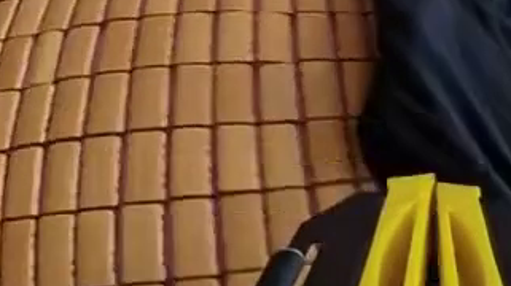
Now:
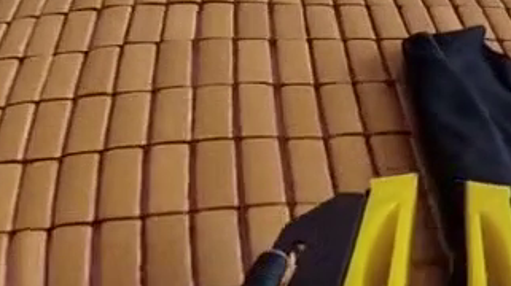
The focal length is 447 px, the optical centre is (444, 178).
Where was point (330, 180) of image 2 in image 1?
out of view
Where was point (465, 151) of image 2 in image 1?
out of view
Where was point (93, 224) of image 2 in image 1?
[100, 25]
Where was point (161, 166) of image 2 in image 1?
out of view
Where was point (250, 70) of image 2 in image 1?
out of view
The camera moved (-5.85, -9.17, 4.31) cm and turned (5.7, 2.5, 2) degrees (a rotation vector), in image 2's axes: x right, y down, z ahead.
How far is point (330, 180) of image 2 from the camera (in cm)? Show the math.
In image 1: out of view, so can't triangulate
Estimated depth ≈ 24.7 cm
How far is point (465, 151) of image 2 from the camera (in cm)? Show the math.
In image 1: out of view, so can't triangulate
Estimated depth ≈ 25.2 cm
